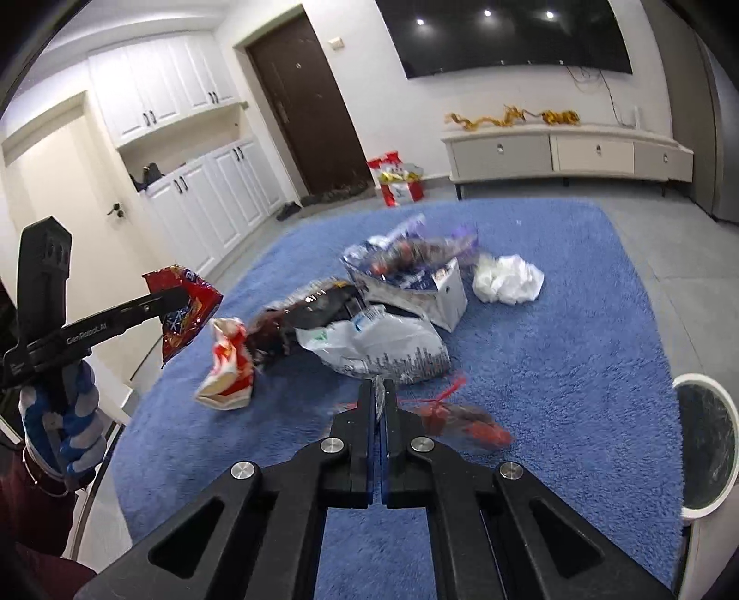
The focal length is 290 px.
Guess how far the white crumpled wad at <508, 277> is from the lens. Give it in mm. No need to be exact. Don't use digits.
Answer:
two hundred twenty-five millimetres
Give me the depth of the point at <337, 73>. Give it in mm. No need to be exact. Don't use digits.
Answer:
one thousand four hundred nine millimetres
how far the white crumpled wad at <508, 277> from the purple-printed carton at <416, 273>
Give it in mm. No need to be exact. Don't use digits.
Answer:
eighty-one millimetres
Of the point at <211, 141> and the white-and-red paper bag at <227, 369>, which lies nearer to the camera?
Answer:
the white-and-red paper bag at <227, 369>
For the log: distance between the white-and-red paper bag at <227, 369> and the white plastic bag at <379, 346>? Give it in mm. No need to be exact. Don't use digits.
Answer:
one hundred fifty-three millimetres
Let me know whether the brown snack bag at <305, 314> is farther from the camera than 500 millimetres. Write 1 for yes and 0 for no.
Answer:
0
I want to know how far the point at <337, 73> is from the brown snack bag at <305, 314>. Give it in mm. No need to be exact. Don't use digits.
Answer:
two thousand thirty-three millimetres
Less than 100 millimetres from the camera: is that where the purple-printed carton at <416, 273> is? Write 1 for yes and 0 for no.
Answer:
0
